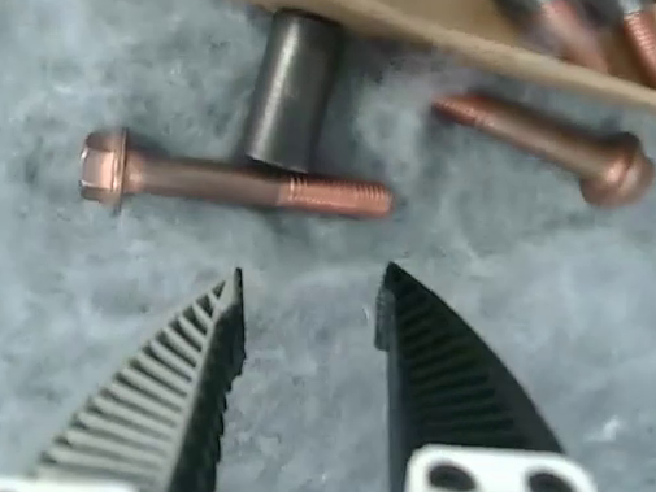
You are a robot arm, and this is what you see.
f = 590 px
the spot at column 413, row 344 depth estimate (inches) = 4
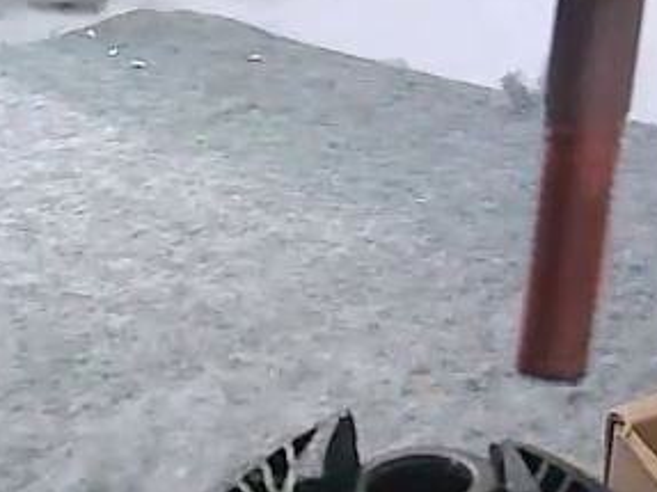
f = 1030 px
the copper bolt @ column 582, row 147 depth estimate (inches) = 4
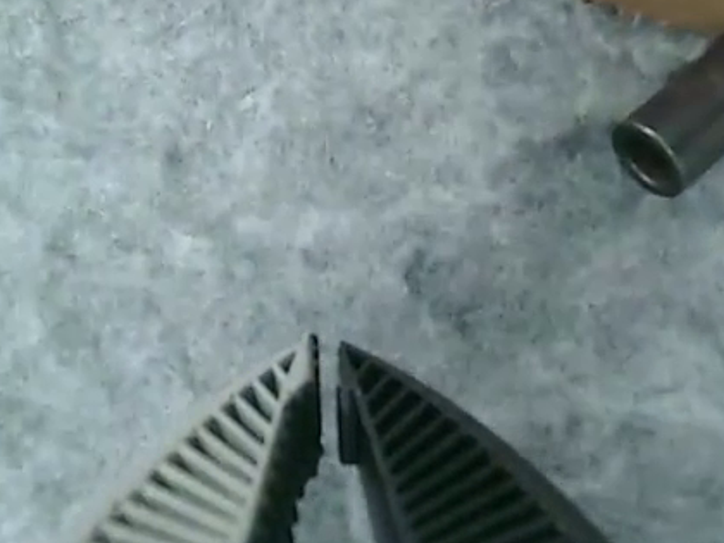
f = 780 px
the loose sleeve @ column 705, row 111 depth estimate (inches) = 5
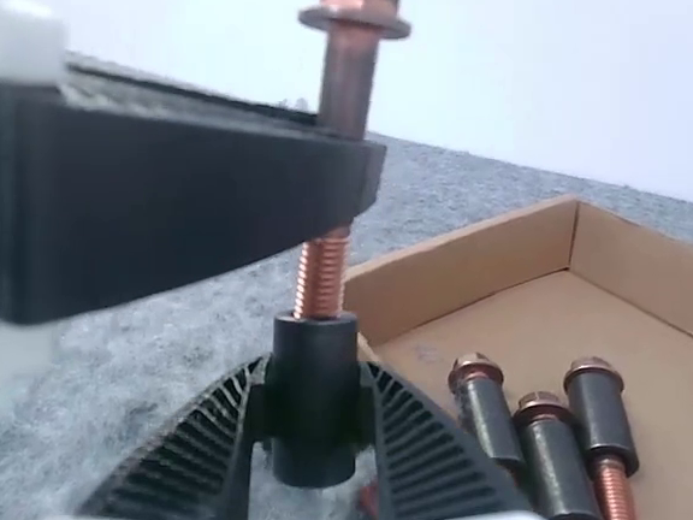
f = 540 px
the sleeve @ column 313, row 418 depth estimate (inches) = 5
